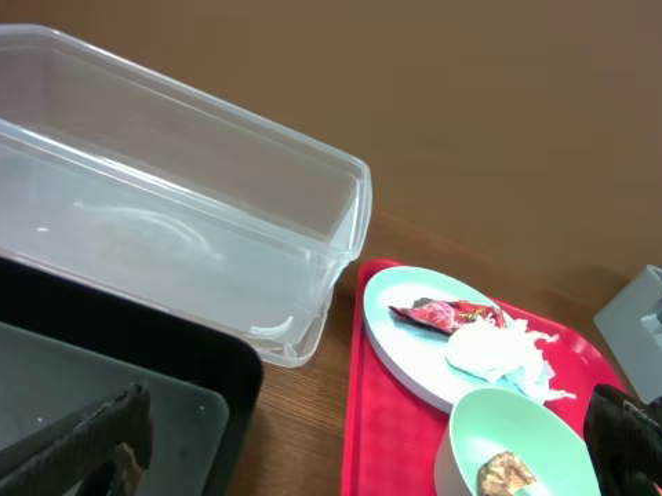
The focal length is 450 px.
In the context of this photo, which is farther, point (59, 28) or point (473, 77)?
point (59, 28)

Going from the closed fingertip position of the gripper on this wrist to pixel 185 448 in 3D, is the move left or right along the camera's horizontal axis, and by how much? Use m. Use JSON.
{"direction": "left", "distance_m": 0.087}

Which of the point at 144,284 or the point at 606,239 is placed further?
the point at 606,239

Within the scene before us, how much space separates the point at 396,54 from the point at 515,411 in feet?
1.346

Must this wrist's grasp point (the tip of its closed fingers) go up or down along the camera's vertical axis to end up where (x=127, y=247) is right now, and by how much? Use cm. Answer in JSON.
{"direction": "up", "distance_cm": 3.5}

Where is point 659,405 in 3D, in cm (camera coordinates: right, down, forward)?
(34.8, 16.7, 43.9)

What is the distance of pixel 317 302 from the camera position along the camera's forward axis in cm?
35.1

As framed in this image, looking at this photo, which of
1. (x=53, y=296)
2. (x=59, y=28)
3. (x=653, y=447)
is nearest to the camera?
(x=653, y=447)

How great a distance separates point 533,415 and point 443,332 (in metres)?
0.118

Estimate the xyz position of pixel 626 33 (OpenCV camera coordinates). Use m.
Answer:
(0.331, -0.241, 0.469)

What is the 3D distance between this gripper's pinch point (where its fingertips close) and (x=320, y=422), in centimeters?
22.0

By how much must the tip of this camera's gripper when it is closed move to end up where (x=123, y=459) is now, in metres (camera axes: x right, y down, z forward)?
(-0.047, 0.006, -0.006)

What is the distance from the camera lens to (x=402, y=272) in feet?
1.505

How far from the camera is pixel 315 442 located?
0.934 feet

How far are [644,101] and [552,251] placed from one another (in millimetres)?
220

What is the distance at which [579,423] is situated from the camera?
1.268 ft

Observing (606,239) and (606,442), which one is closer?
(606,442)

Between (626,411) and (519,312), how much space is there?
0.447m

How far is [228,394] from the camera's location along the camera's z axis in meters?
0.283

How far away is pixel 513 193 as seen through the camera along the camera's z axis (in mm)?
579

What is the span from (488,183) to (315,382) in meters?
0.383

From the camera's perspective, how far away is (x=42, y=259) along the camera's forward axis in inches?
12.61

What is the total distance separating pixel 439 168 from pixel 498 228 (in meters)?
0.121

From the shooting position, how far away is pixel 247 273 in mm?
333

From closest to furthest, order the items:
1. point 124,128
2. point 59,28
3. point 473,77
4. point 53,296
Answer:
point 53,296, point 124,128, point 473,77, point 59,28

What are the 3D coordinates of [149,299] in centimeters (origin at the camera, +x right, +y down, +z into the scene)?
(-12.6, 3.6, 32.6)

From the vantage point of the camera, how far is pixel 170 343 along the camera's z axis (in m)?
0.275
